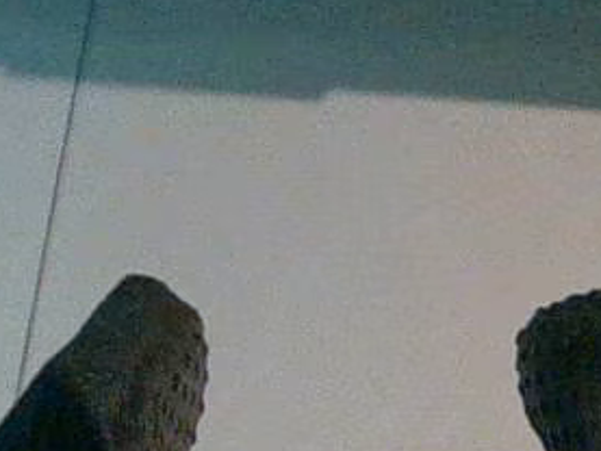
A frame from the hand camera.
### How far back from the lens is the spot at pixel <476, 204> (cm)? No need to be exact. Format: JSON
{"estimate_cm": 65}

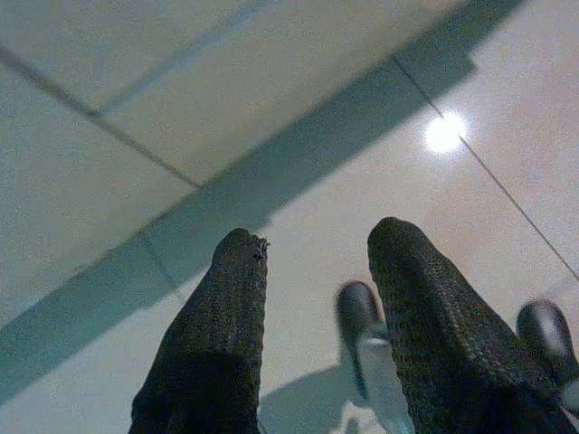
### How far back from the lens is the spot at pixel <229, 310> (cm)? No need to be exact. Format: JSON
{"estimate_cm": 7}

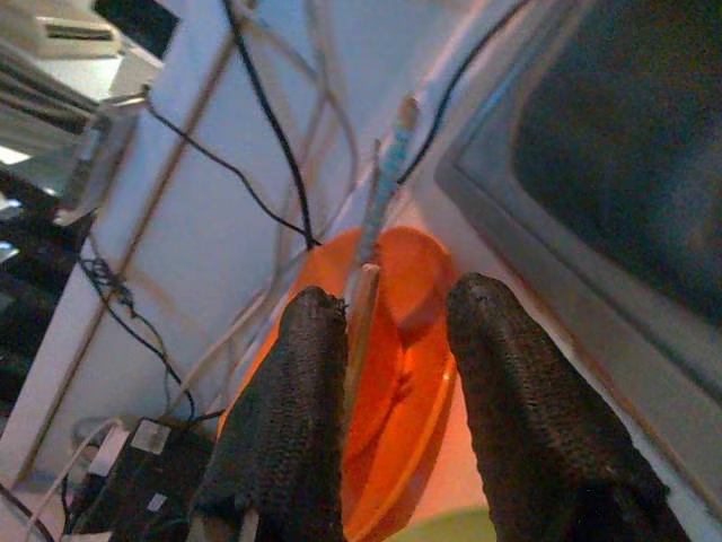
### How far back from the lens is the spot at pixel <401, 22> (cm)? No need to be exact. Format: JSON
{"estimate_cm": 36}

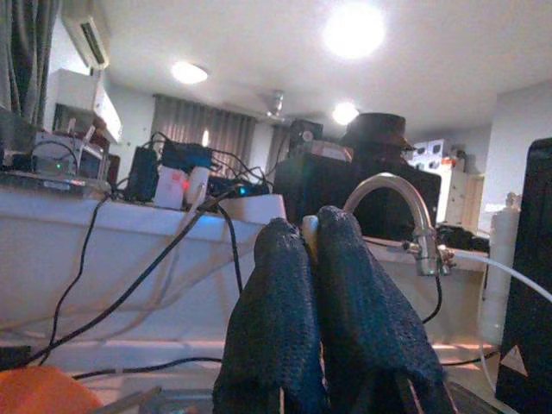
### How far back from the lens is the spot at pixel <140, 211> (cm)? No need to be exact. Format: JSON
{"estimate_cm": 46}

